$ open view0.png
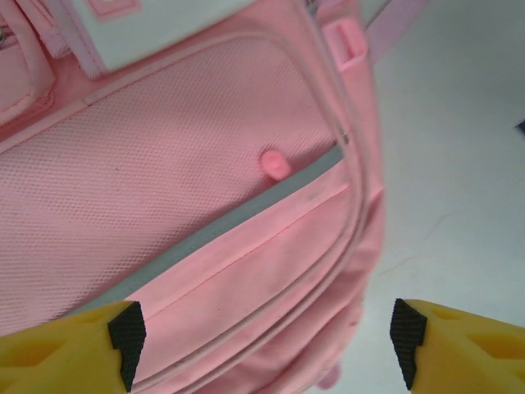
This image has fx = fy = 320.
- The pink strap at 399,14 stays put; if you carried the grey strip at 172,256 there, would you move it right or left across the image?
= right
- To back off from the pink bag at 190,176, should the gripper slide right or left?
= right
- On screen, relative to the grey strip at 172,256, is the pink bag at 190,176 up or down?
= up
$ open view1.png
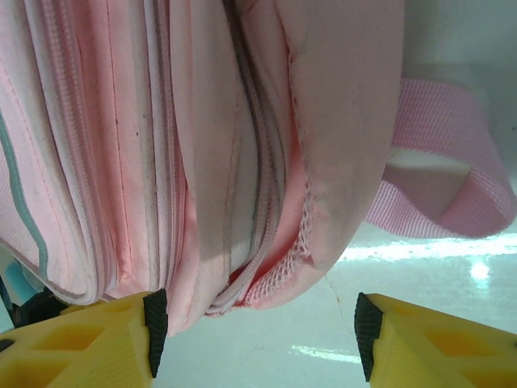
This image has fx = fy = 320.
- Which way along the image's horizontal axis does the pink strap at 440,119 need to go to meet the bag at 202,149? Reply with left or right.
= left
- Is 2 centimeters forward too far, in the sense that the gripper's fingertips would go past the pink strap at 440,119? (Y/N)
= N
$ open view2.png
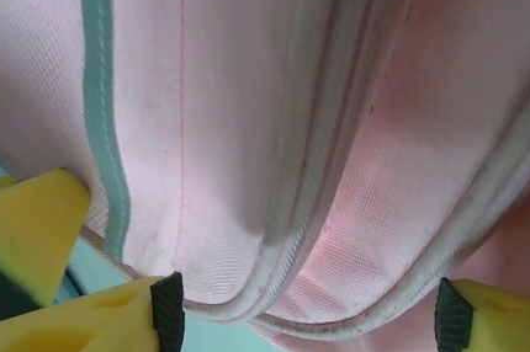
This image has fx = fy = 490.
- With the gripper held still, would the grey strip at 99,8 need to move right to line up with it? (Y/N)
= Y
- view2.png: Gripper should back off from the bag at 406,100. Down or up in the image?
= down
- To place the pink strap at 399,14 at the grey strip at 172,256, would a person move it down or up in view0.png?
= down
